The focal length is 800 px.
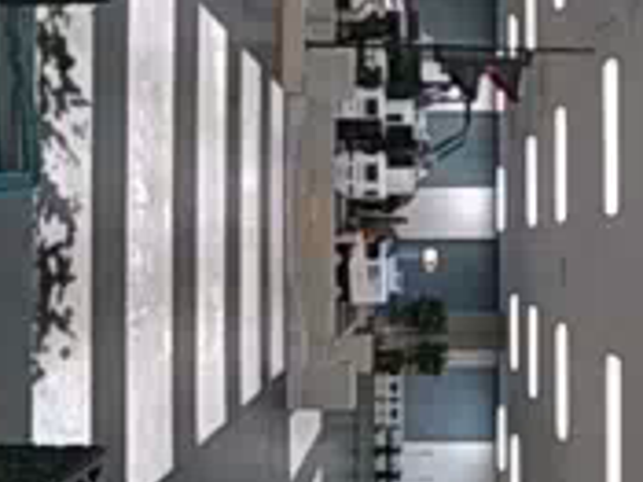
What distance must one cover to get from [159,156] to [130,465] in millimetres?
1277

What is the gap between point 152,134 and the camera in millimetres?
3414

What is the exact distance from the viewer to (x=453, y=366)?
14.372 metres

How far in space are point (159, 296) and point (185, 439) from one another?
78.8 cm

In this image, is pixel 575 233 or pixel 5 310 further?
pixel 575 233

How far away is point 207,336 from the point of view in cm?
423.7

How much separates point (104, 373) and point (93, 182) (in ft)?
2.245

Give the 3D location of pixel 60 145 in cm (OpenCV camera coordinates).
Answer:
(-81.4, -30.3, 259.9)

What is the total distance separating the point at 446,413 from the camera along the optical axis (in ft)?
47.246

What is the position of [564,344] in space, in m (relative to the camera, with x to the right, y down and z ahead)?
(2.587, 1.097, 8.298)

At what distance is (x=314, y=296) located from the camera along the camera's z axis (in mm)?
6832

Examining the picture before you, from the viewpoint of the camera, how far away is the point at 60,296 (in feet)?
8.545

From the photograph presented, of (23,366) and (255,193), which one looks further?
(255,193)

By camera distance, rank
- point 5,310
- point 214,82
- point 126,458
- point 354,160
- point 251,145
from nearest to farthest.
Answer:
point 5,310, point 126,458, point 214,82, point 251,145, point 354,160

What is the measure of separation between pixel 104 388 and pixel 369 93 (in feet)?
21.639

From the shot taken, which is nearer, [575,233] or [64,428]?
[64,428]

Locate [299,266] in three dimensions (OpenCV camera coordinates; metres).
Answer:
(-0.169, 0.213, 6.783)

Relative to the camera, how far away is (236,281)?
4886mm

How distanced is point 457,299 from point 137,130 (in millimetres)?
11648

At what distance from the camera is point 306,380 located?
258.44 inches

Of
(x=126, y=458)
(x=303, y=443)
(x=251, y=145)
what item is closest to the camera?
(x=126, y=458)

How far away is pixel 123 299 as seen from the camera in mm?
3122

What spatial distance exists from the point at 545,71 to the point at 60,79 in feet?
25.070
